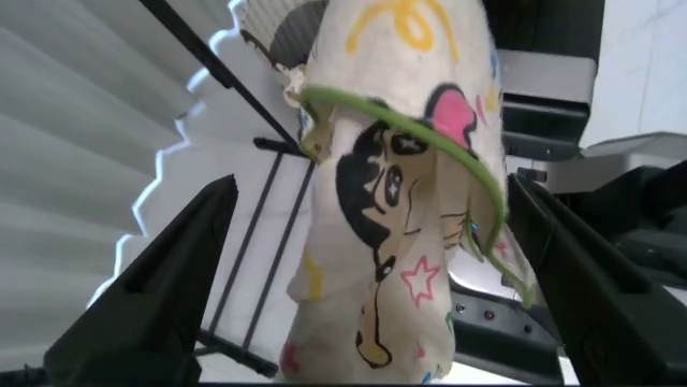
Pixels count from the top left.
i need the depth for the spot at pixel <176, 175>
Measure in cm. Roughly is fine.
143 cm
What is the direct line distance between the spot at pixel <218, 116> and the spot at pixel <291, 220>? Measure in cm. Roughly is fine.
60 cm
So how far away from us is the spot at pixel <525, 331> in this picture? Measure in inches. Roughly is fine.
13 in
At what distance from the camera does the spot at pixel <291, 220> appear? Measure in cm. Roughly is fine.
123 cm
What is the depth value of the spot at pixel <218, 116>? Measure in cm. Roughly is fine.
147 cm
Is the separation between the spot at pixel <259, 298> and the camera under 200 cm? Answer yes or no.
yes
